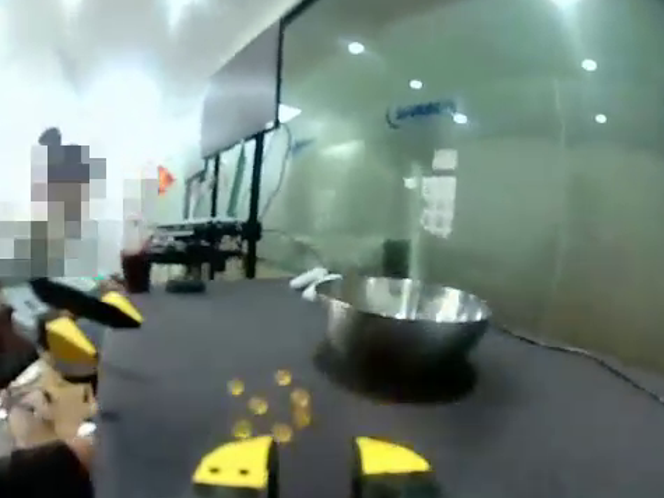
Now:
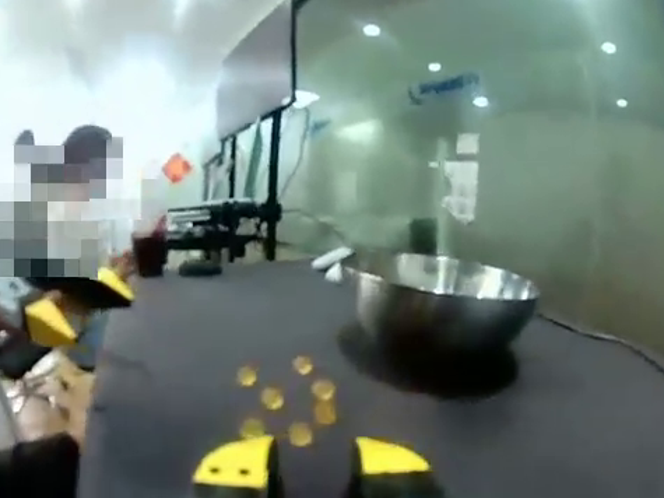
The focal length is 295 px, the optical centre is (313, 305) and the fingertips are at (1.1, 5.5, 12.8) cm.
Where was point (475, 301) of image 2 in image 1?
[433, 324]
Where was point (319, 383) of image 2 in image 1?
[297, 393]
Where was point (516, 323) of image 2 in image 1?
[469, 343]
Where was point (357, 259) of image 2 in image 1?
[330, 284]
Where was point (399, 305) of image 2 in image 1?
[364, 329]
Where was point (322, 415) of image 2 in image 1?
[300, 418]
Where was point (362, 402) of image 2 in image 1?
[335, 409]
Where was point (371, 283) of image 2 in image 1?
[340, 308]
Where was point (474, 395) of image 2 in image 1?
[435, 403]
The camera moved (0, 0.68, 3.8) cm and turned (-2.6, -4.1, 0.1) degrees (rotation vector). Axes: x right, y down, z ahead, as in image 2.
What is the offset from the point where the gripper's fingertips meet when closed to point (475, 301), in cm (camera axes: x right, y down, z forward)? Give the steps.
Match in image 1: (433, 324)
Lens distortion: too large to triangulate
Estimated depth ≈ 17.6 cm
Right of the camera ≈ 10.9 cm
Down from the camera ≈ -0.3 cm
Offset = (right, down, depth) - fingertips = (10.9, -0.3, 17.6) - (1.1, 5.5, 12.8) = (9.8, -5.8, 4.8) cm
Would closing now pinch that exact spot? no
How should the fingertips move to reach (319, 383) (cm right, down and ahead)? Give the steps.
Match in image 1: (297, 393)
Lens distortion: small
With the camera's turn undone = (297, 393) rotated by (2.6, 4.1, -0.1) degrees = (318, 379)
Disparity in y = 379 - 383 = -4 px, too small to triangulate
Estimated depth ≈ 23.1 cm
Right of the camera ≈ 0.4 cm
Down from the camera ≈ 6.3 cm
Offset = (right, down, depth) - fingertips = (0.4, 6.3, 23.1) - (1.1, 5.5, 12.8) = (-0.7, 0.8, 10.3) cm
Would closing now pinch that exact spot? no
